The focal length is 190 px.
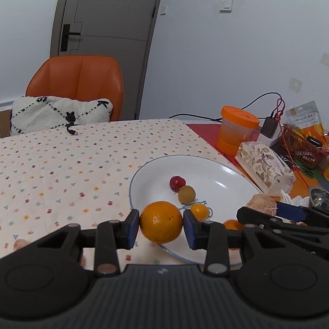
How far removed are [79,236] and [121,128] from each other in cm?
39.6

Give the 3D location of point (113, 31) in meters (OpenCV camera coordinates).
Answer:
(-0.419, -1.121, 1.255)

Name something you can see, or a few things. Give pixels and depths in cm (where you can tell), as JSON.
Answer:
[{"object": "red basket", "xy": [303, 149], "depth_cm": 54.3}, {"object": "small orange fruit", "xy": [200, 212]}, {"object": "orange chair", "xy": [78, 83], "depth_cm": 76.0}, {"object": "white plate", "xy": [225, 177], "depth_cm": 31.6}]

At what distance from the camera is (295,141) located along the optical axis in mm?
569

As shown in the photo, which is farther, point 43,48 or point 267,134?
point 43,48

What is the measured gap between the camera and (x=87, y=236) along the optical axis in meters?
0.095

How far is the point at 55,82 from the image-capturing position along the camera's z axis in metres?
0.703

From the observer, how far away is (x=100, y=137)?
40.6 centimetres

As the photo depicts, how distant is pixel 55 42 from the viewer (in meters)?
1.053

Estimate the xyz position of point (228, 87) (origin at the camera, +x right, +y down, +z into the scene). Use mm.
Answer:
(351, -429, 937)

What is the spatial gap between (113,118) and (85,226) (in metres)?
0.630

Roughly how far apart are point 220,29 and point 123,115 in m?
1.215

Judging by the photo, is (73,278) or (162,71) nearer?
(73,278)

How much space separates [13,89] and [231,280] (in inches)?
67.79

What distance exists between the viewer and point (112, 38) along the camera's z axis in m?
1.292

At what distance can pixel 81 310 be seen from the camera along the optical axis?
3.7cm

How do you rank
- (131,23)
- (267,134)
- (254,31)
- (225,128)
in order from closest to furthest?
(225,128) < (267,134) < (254,31) < (131,23)

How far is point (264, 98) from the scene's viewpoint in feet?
2.525
